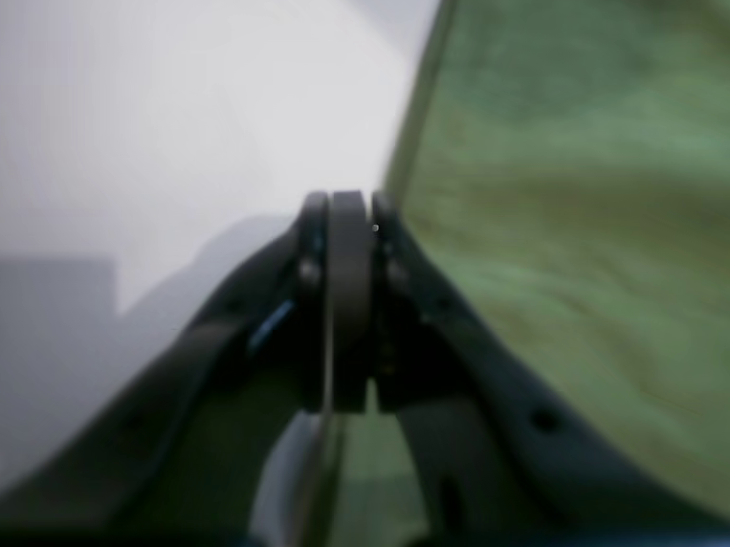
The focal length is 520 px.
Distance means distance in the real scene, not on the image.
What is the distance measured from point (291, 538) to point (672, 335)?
12.4cm

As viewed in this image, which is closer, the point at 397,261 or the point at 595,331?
the point at 397,261

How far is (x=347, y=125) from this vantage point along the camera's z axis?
0.142 m

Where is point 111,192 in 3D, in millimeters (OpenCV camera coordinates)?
(-69, -22, 138)

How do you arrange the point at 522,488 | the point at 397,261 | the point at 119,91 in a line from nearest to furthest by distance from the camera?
the point at 522,488, the point at 397,261, the point at 119,91

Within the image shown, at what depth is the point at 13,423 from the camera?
0.458 feet

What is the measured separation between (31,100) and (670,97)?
0.181 metres

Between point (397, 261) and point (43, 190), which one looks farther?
point (43, 190)

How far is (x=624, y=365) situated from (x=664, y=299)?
0.023 metres

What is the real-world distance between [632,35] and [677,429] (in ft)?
0.376

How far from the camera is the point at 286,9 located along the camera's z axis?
13.8 cm

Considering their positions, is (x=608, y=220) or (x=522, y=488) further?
(x=608, y=220)

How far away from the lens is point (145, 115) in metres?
0.137

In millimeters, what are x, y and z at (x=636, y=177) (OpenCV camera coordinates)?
(78, -28, 151)

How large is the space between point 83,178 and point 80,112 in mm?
18

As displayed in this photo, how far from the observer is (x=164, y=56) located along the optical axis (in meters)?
0.136

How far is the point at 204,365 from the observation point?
70 millimetres

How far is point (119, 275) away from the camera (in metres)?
0.139

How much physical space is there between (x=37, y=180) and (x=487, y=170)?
0.124 m

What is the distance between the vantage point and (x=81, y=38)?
0.134m

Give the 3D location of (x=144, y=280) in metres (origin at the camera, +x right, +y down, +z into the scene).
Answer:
(-0.060, 0.002, 0.140)

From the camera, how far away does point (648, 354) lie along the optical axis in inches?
6.09

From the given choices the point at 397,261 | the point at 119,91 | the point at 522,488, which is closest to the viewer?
the point at 522,488
